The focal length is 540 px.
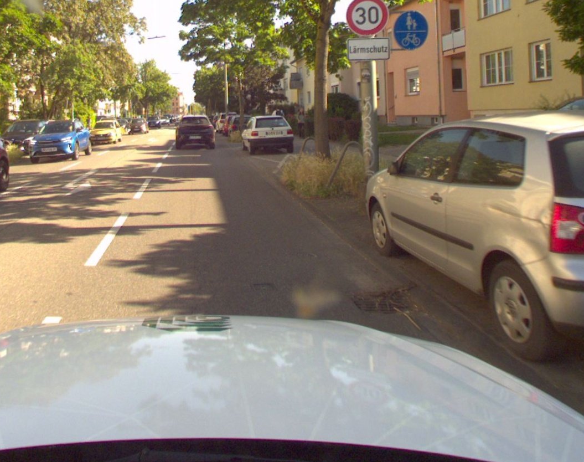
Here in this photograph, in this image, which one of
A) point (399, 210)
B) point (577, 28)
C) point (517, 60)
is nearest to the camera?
point (399, 210)

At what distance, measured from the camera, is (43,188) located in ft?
35.1

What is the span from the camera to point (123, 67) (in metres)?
44.9

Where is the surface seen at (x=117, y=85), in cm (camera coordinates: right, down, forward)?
(-1698, -1364, 4885)

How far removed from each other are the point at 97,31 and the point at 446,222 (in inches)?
1533

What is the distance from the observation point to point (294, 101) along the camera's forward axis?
73003mm

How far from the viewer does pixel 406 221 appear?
5306 mm

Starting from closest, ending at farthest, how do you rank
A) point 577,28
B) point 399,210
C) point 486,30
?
point 399,210
point 577,28
point 486,30

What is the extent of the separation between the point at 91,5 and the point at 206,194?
123ft

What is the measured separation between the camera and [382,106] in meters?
39.8

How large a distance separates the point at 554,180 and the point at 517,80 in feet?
74.3

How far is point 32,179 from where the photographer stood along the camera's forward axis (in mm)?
12587

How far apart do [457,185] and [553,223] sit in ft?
3.01

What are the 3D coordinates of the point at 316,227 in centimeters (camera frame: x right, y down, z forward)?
(29, -7, 778)

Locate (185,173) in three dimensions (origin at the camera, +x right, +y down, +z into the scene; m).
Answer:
(-2.80, -1.42, 13.75)

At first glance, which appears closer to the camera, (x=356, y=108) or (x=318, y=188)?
(x=318, y=188)

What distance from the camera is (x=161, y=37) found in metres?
40.3

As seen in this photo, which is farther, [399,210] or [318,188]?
[318,188]

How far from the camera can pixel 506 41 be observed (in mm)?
24149

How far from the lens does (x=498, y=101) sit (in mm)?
25457

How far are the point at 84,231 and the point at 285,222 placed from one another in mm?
2781

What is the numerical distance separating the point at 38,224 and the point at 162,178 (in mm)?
5611
